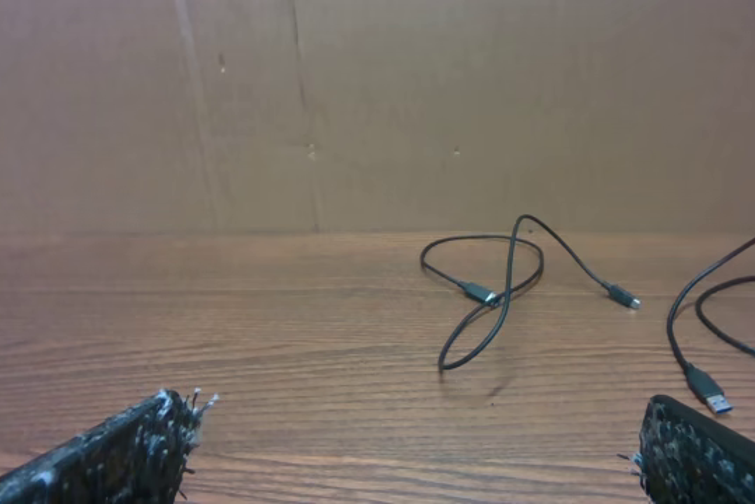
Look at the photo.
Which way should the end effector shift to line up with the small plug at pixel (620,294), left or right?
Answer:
Right
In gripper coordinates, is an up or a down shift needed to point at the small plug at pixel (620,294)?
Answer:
Down
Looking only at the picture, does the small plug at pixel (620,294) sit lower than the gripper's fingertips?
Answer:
No
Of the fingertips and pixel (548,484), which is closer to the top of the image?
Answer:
The fingertips
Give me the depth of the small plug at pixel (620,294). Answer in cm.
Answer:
~46.0 cm
